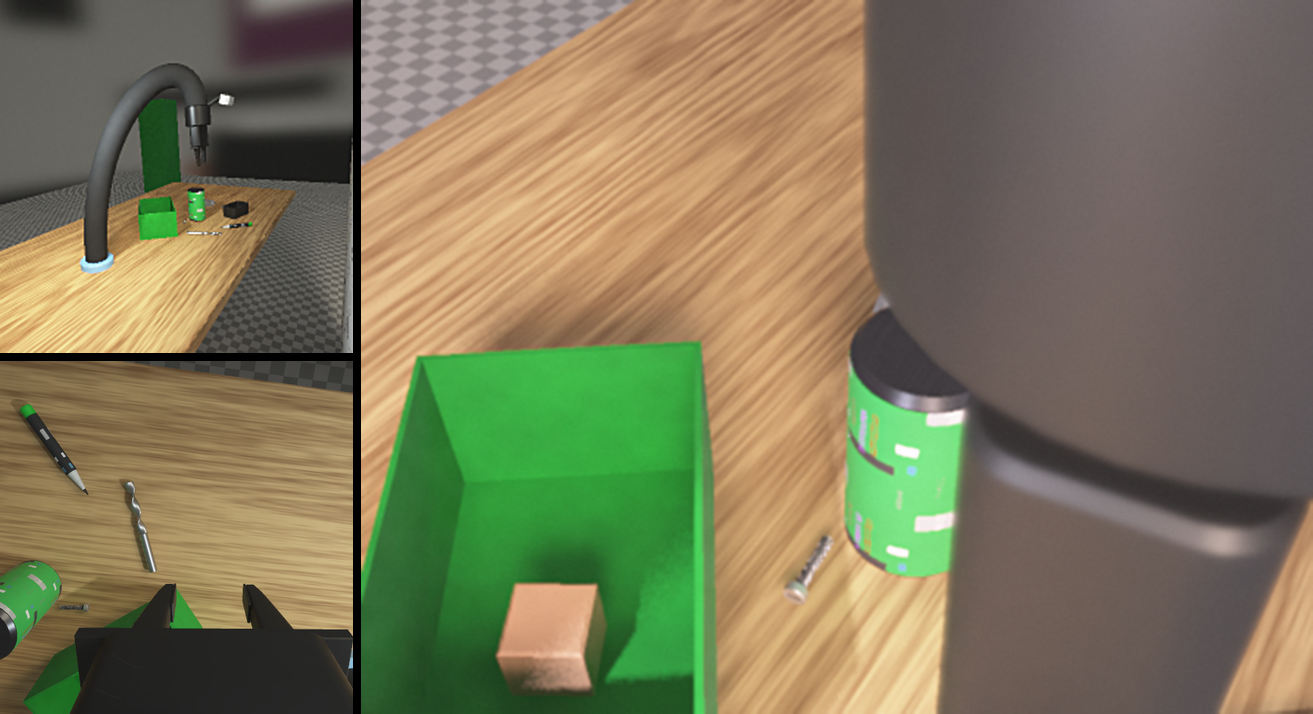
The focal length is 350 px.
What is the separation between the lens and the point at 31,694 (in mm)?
406

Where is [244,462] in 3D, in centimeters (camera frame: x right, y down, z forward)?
(8.0, -8.9, 40.1)

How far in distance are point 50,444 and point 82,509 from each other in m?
0.08

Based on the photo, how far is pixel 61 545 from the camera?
0.44m

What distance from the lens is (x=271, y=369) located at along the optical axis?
1.11 m

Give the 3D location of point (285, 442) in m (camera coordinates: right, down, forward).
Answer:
(0.126, -0.110, 0.392)

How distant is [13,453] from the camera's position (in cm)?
41.5

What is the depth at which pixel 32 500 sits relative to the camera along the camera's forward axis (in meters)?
0.43

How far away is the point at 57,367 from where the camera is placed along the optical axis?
387 mm

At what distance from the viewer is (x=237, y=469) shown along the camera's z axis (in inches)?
15.91

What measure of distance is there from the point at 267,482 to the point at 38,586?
290 mm

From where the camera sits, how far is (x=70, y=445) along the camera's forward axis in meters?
0.41

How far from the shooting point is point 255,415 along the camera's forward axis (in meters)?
0.39

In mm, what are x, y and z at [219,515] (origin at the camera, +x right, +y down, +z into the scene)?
(53, -27, 420)
